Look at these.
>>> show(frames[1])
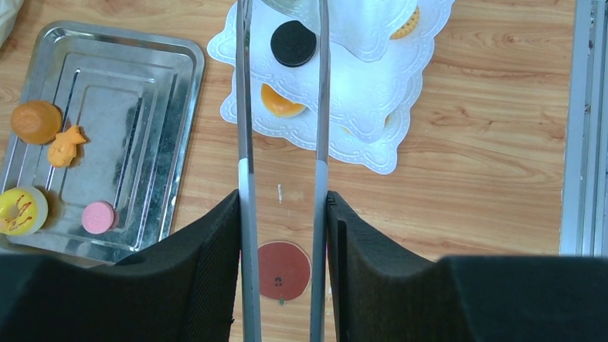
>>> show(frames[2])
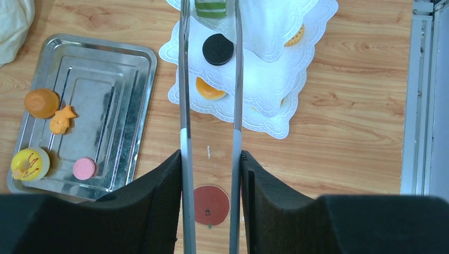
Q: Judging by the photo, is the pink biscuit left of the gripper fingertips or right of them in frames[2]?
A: Left.
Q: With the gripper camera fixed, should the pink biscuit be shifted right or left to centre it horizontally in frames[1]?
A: Right.
